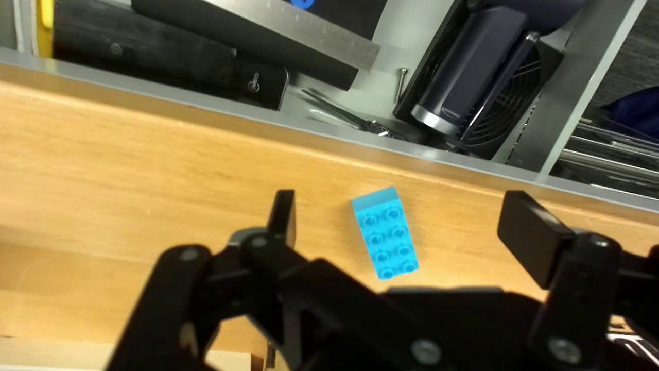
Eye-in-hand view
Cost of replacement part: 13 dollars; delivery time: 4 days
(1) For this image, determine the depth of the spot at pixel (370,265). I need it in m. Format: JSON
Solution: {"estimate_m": 0.311}
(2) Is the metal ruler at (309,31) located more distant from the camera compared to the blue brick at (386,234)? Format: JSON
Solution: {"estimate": true}
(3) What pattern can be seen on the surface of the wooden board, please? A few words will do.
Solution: Faint wood grain
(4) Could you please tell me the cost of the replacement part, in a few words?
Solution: 13 dollars
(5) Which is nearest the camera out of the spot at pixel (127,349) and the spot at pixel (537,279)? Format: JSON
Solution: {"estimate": "spot at pixel (127,349)"}
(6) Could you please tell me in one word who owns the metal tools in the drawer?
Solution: Unknown
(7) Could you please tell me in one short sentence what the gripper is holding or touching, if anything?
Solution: The gripper doesn't appear to be holding anything.
